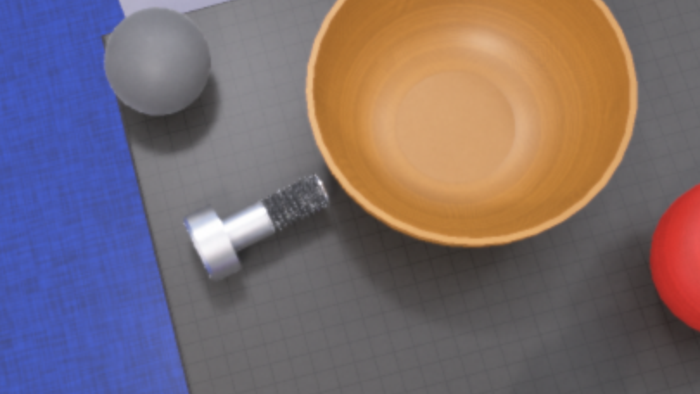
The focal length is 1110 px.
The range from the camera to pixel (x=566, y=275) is 590 millimeters.
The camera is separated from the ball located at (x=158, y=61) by 559 millimeters.
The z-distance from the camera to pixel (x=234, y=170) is 601 millimeters.
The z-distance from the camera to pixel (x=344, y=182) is 538 millimeters.
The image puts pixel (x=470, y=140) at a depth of 605 millimeters.
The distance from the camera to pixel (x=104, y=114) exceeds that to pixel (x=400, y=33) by 967 millimeters.
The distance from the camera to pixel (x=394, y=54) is 610 millimeters.
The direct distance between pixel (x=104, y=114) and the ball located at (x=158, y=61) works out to 1048 millimeters.
